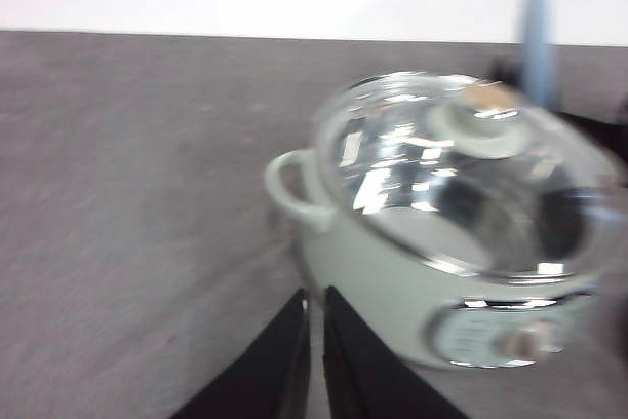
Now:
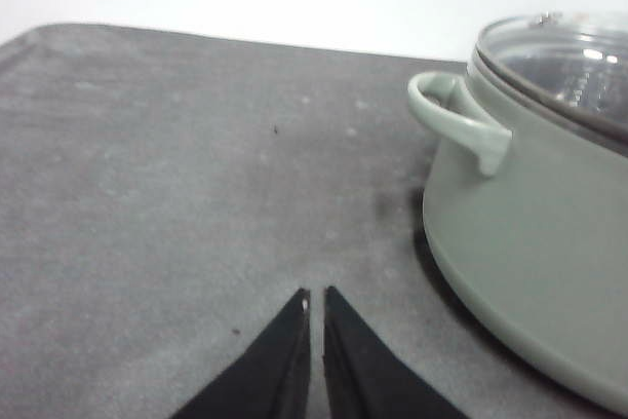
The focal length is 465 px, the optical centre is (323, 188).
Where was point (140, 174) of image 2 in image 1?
[76, 213]
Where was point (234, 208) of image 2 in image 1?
[159, 236]
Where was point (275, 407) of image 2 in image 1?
on the gripper
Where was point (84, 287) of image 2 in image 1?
[58, 324]
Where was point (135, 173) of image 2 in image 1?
[72, 213]
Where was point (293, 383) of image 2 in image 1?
on the gripper
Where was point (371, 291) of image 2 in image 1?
[266, 291]
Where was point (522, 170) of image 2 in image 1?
[340, 233]
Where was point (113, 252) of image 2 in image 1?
[72, 291]
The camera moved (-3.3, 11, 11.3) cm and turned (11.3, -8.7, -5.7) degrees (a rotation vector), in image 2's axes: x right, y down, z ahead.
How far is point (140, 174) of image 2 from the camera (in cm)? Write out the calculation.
In image 1: (76, 213)
Lens distortion: small
With the camera's turn undone = (76, 213) rotated by (-11.3, 8.7, 5.7) degrees = (150, 282)
Disparity in y = 282 - 174 = 108 px
Pixels from centre = 282 - 188 = 94 px
Depth = (focal length * move down - pixels from centre * move ahead) / disparity = (465 * 11 - 94 * 11.3) / 108 = (5115 - 1062.2) / 108 = 4052.8 / 108 = 37.5 cm
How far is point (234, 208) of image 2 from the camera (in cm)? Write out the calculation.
In image 1: (159, 236)
Lens distortion: small
With the camera's turn undone = (159, 236) rotated by (-11.3, 8.7, 5.7) degrees = (222, 314)
Disparity in y = 314 - 208 = 106 px
Pixels from centre = 314 - 188 = 126 px
Depth = (focal length * move down - pixels from centre * move ahead) / disparity = (465 * 11 - 126 * 11.3) / 106 = (5115 - 1423.8) / 106 = 3691.2 / 106 = 34.8 cm
